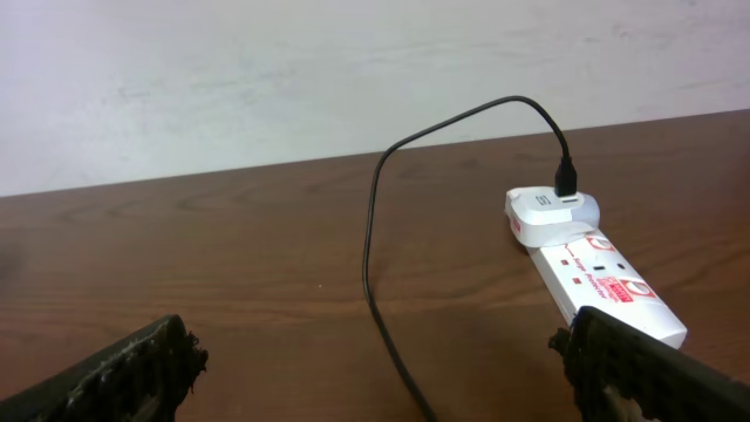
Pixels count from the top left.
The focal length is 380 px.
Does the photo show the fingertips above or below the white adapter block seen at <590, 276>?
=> below
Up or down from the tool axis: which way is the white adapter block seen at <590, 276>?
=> down
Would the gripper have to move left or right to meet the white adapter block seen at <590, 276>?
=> right
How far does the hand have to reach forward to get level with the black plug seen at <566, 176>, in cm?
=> 24.3
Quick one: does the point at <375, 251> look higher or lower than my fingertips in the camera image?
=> higher
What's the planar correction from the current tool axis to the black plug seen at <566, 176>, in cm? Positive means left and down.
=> [-16.9, 4.0]
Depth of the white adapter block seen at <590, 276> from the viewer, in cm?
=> 29.6
